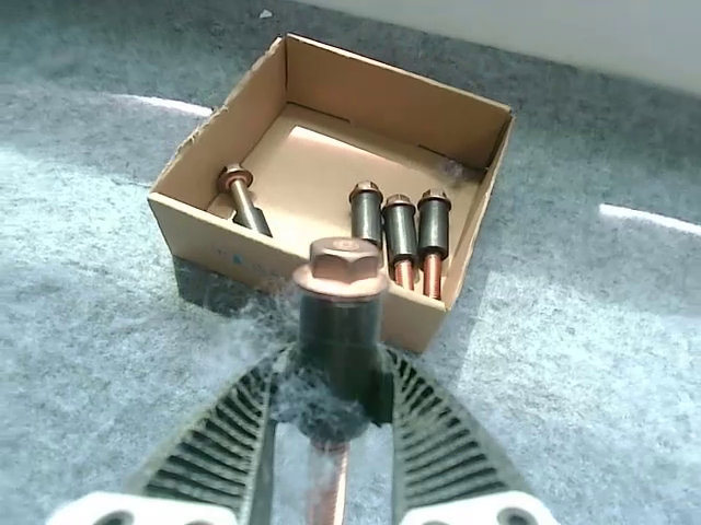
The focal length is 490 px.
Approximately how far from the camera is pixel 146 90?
1.157 feet

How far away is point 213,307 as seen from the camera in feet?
0.869

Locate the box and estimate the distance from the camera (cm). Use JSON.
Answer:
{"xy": [208, 235], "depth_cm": 24.4}

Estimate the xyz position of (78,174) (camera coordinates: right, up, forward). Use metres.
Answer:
(-0.175, 0.055, 0.305)

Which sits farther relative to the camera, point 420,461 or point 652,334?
point 652,334

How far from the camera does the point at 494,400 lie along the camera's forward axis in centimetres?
25.3

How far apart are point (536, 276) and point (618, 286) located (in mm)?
51

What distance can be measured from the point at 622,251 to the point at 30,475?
342 mm

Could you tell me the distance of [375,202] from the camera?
0.293 metres

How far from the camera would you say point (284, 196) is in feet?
1.017

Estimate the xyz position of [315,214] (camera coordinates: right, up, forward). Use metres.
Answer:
(-0.029, 0.030, 0.305)

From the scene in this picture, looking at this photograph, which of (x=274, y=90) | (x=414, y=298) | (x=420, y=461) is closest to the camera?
(x=420, y=461)

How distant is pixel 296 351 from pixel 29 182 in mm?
272

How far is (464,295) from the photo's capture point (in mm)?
286

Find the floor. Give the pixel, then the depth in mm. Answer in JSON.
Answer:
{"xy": [99, 328], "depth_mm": 252}

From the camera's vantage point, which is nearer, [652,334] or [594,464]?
[594,464]

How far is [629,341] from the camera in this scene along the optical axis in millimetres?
281

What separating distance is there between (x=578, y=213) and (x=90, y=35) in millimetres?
385

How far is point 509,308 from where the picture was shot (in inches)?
11.19
